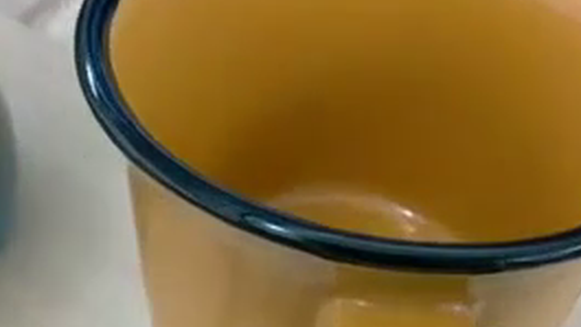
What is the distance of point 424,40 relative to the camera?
169mm

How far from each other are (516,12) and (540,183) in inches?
1.48

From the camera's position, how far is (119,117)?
111 mm

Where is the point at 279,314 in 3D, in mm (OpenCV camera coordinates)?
(-2, 24, 111)

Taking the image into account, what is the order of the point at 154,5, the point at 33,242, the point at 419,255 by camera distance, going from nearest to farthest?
the point at 419,255 → the point at 154,5 → the point at 33,242

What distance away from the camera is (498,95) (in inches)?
6.51

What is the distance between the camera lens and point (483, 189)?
173mm

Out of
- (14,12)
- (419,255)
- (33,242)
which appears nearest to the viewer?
(419,255)

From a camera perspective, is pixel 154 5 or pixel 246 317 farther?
pixel 154 5

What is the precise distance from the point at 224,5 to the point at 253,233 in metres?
0.072

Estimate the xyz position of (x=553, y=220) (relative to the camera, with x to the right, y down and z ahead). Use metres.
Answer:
(0.057, 0.012, 0.150)

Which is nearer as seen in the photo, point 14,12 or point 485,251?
point 485,251

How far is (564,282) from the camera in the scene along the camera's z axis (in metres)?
0.106

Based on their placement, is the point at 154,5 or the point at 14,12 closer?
the point at 154,5

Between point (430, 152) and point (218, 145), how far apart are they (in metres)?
0.054

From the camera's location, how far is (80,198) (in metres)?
0.317

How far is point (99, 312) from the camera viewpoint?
0.289 metres

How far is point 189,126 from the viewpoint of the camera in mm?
158

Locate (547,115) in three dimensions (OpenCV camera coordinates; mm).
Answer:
(57, -11, 156)

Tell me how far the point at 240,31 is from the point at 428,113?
0.050m

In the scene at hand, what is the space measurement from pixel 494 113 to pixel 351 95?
35mm

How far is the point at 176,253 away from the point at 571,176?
3.35 inches

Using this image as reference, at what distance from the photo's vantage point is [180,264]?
11.8 centimetres
